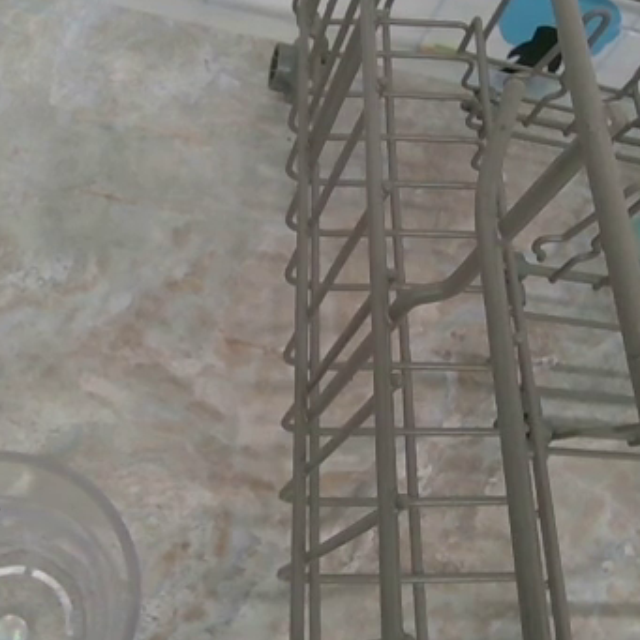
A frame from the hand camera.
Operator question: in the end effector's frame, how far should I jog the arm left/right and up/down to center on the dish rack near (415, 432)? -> Move the gripper 0.036 m to the right and 0.140 m down.
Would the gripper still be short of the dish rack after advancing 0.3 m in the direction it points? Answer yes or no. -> No
